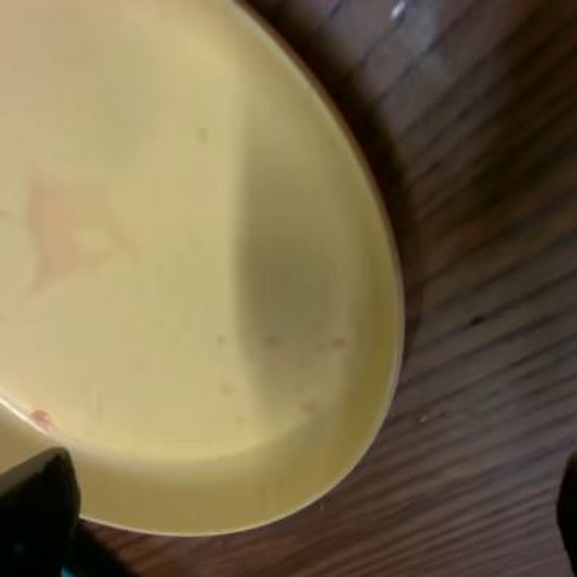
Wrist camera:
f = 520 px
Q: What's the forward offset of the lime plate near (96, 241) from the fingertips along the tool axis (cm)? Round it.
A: approximately 7 centimetres
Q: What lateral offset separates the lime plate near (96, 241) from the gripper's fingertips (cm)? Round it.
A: left: 6 centimetres
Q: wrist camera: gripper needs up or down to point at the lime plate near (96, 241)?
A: up
